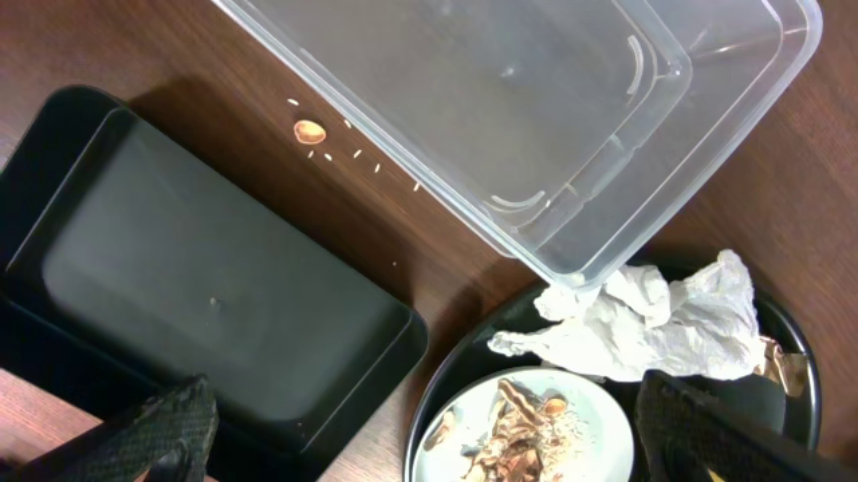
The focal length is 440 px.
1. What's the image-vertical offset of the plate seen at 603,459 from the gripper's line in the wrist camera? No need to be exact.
down 257 millimetres
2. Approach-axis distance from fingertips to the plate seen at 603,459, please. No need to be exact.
approx. 178 millimetres
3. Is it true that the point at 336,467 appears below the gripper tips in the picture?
yes
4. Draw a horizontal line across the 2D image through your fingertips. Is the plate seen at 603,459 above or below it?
below
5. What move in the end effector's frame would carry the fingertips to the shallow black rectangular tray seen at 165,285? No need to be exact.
left 191 millimetres, then down 94 millimetres, then forward 195 millimetres
